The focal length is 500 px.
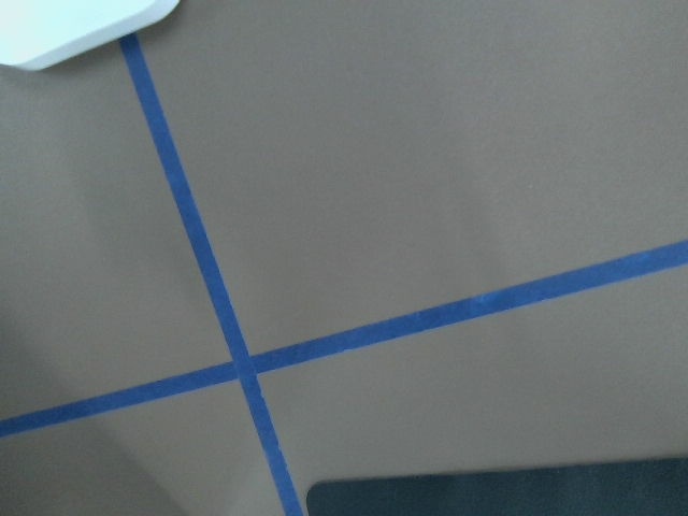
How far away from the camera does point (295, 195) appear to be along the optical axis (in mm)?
240

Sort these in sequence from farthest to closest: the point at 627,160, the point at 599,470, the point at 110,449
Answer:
the point at 110,449 > the point at 599,470 > the point at 627,160

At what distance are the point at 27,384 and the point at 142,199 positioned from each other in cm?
13.7

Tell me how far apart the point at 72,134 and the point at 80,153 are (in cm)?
1.0

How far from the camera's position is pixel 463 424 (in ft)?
0.790

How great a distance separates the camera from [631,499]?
0.230 m

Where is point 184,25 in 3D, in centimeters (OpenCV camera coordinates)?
(-7.7, -11.1, 23.9)

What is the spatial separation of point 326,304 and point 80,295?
5.47 inches

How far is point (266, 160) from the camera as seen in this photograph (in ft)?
0.790

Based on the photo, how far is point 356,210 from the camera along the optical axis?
0.236 metres

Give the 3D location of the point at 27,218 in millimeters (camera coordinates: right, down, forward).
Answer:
(-174, -21, 272)

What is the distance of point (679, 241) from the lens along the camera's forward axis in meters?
0.210

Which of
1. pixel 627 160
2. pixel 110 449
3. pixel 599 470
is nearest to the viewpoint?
pixel 627 160

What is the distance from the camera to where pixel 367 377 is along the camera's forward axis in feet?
0.811

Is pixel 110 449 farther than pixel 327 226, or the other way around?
pixel 110 449

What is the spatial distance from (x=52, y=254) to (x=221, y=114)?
0.411 ft

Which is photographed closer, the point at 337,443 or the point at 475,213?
the point at 475,213

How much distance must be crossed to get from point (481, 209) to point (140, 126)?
0.173m

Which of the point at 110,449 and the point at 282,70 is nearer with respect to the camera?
the point at 282,70

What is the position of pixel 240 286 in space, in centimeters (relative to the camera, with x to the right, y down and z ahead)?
(-5.3, 1.5, 25.3)

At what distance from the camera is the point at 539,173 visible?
21.7 cm

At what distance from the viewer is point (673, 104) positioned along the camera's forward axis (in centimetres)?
20.3

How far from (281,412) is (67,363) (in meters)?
0.128
